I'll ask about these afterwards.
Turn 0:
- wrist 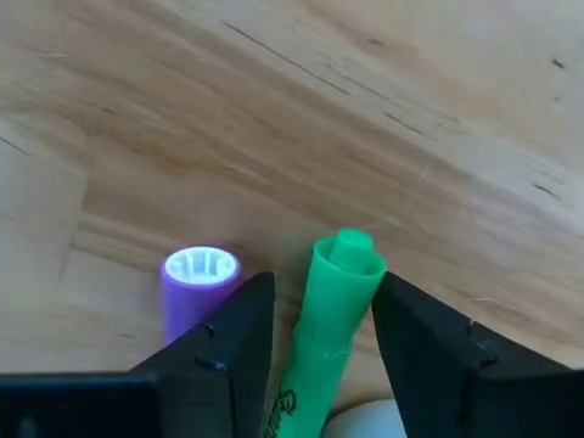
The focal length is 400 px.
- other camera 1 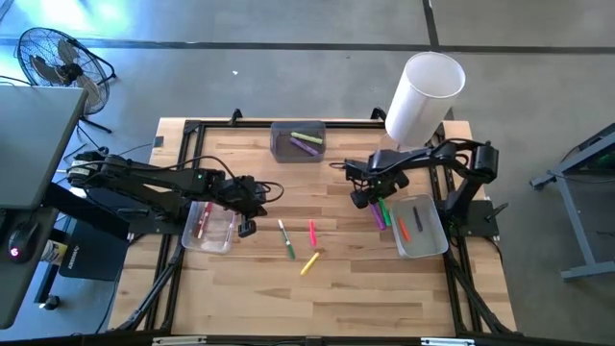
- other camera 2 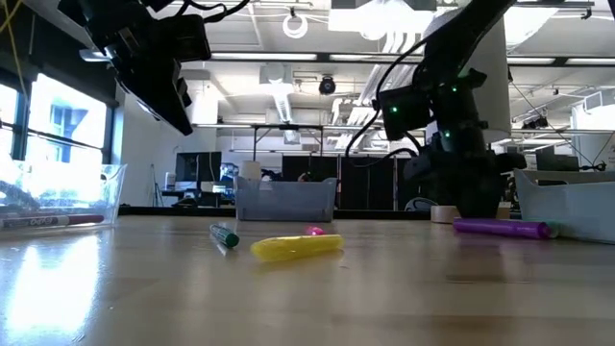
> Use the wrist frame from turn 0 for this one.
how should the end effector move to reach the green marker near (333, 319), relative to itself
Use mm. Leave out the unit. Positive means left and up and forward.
-1, -3, -11
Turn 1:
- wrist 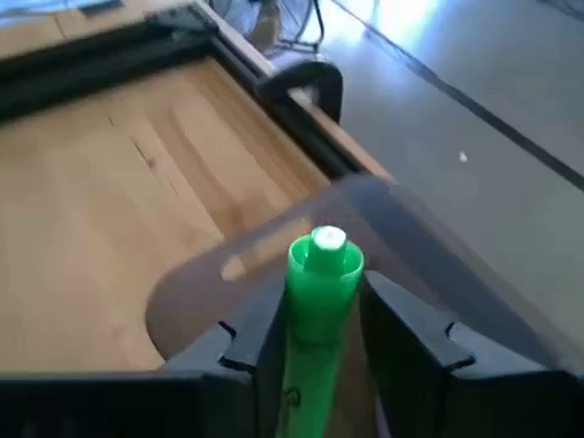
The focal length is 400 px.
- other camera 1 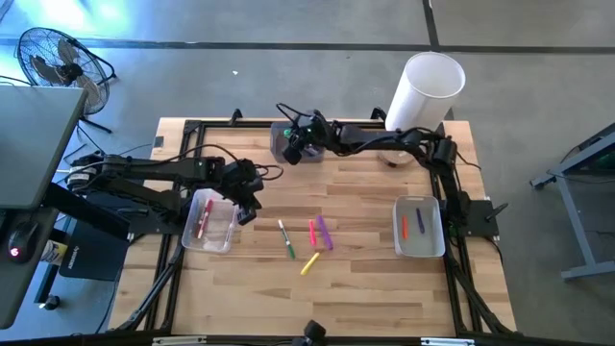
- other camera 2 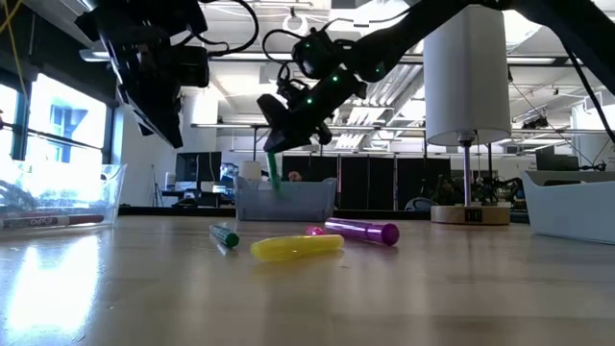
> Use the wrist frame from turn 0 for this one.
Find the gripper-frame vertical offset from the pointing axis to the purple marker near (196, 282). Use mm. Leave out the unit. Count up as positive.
+9
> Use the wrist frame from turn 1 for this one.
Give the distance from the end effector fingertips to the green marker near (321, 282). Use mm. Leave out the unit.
19
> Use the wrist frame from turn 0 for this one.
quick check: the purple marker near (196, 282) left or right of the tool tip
left
